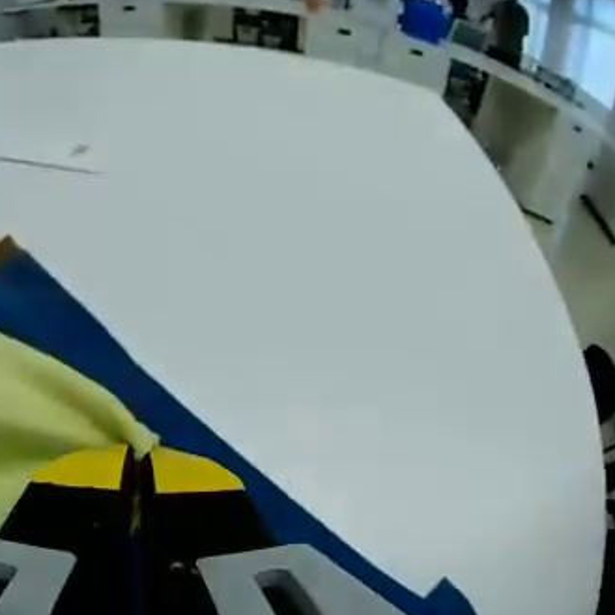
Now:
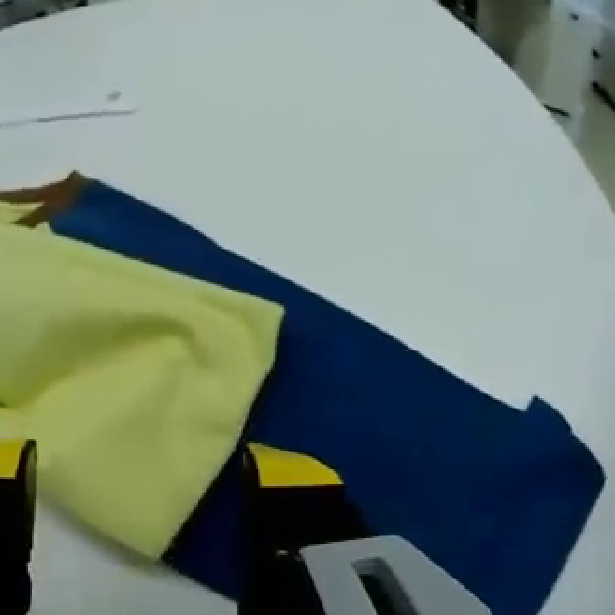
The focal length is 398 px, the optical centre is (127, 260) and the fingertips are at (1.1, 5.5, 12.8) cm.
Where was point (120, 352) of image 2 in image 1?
out of view
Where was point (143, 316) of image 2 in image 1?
[20, 428]
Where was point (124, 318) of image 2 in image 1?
[2, 427]
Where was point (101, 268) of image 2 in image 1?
out of view
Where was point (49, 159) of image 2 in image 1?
out of view
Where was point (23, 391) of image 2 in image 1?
out of view
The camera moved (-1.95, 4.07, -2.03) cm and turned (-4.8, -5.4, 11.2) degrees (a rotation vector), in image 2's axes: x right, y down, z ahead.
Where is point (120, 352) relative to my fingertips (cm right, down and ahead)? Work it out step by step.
In image 1: out of view, so can't triangulate
Estimated depth ≈ 16.8 cm
Right of the camera = (x − centre x) × depth / focal length = (120 − 127) × 16.8 / 398 = -0.3 cm
Down from the camera = (y − centre y) × depth / focal length = (352 − 260) × 16.8 / 398 = 3.9 cm
Offset = (right, down, depth) − fingertips = (-0.3, 3.9, 16.8) − (1.1, 5.5, 12.8) = (-1.4, -1.6, 4.0) cm
If I closed now, would that point be between the fingertips? no
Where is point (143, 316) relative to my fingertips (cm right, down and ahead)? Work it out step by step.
In image 1: (20, 428)
Lens distortion: too large to triangulate
Estimated depth ≈ 16.7 cm
Right of the camera = (x − centre x) × depth / focal length = (143 − 127) × 16.7 / 398 = 0.7 cm
Down from the camera = (y − centre y) × depth / focal length = (316 − 260) × 16.7 / 398 = 2.3 cm
Offset = (right, down, depth) − fingertips = (0.7, 2.3, 16.7) − (1.1, 5.5, 12.8) = (-0.4, -3.2, 3.9) cm
If I closed now, would that point be between the fingertips? no
